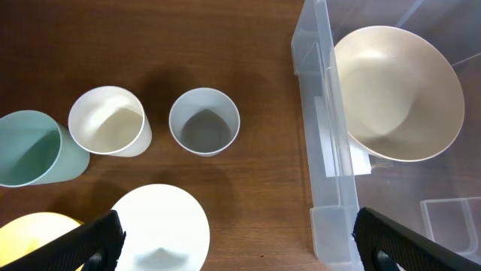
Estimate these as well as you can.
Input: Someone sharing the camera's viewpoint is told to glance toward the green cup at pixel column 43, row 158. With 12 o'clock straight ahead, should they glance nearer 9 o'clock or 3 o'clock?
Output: 9 o'clock
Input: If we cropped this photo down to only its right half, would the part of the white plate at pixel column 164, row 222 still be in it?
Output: no
